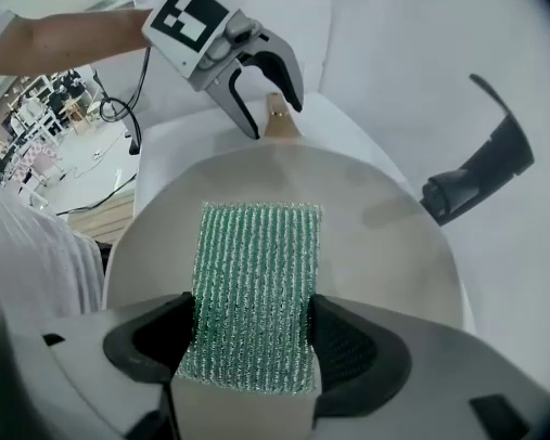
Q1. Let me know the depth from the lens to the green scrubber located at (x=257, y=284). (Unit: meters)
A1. The green scrubber located at (x=257, y=284) has a depth from the camera of 0.089 metres.

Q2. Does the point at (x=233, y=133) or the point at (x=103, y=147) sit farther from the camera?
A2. Ranking the point at (x=233, y=133) and the point at (x=103, y=147) by depth, the farther comes out as the point at (x=103, y=147).

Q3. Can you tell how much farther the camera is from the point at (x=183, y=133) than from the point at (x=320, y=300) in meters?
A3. From the camera, the point at (x=183, y=133) is more distant than the point at (x=320, y=300) by 0.180 metres.

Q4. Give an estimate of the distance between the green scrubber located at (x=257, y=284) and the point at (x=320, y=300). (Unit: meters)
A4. Measured in 3D, the distance from the green scrubber located at (x=257, y=284) to the point at (x=320, y=300) is 0.035 metres.

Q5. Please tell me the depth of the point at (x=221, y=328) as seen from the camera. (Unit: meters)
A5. The image puts the point at (x=221, y=328) at a depth of 0.077 metres.

